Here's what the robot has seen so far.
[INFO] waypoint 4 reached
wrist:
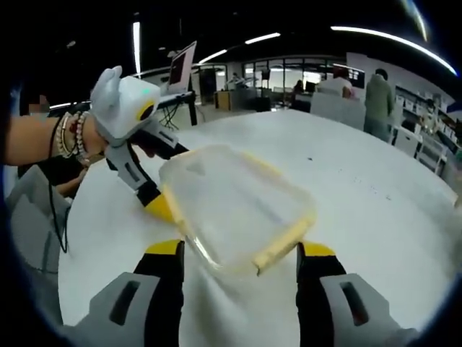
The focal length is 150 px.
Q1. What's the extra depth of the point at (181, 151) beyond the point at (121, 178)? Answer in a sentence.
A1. Compared with the point at (121, 178), the point at (181, 151) is farther from the lens by 7.7 centimetres.

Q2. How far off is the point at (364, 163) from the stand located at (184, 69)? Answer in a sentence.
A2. The actual distance between the stand located at (184, 69) and the point at (364, 163) is close to 78.8 centimetres.

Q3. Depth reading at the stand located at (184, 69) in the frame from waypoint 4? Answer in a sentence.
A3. The distance from the camera to the stand located at (184, 69) in the frame from waypoint 4 is 54.8 centimetres.

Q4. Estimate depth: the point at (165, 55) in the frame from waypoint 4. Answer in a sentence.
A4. The point at (165, 55) in the frame from waypoint 4 lies at roughly 413.7 centimetres from the camera.

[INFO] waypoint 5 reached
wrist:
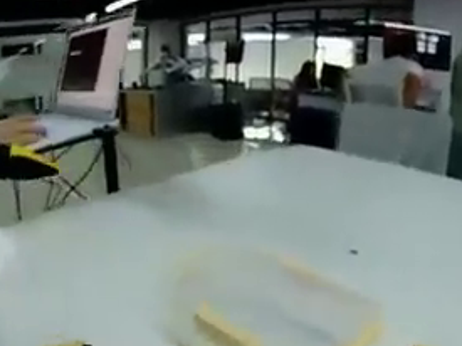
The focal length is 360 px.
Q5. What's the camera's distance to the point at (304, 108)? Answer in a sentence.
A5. The depth of the point at (304, 108) is 480.1 centimetres.

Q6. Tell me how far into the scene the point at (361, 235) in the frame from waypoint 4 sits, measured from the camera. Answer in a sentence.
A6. The distance from the camera to the point at (361, 235) in the frame from waypoint 4 is 15.0 centimetres.

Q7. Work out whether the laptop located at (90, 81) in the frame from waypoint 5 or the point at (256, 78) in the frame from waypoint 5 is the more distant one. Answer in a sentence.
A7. Depth comparison of the laptop located at (90, 81) in the frame from waypoint 5 and the point at (256, 78) in the frame from waypoint 5: the farther is the point at (256, 78) in the frame from waypoint 5.

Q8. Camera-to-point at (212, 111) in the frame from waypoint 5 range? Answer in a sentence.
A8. Seen from the camera, the point at (212, 111) in the frame from waypoint 5 lies at a depth of 539.5 centimetres.

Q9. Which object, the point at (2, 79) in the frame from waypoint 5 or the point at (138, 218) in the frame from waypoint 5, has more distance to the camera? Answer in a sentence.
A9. When the point at (2, 79) in the frame from waypoint 5 and the point at (138, 218) in the frame from waypoint 5 are compared by camera distance, the farther is the point at (2, 79) in the frame from waypoint 5.

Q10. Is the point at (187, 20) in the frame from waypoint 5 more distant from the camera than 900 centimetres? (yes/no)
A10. No

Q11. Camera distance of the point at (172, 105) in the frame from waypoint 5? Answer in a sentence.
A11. The photo places the point at (172, 105) in the frame from waypoint 5 at a depth of 522.9 centimetres.

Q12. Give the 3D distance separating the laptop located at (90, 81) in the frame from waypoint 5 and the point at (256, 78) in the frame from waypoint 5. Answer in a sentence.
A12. The real-world distance between the laptop located at (90, 81) in the frame from waypoint 5 and the point at (256, 78) in the frame from waypoint 5 is approximately 513.5 centimetres.

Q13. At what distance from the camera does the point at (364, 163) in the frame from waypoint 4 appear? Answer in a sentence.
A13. Measured from the camera, the point at (364, 163) in the frame from waypoint 4 is 31.4 centimetres away.

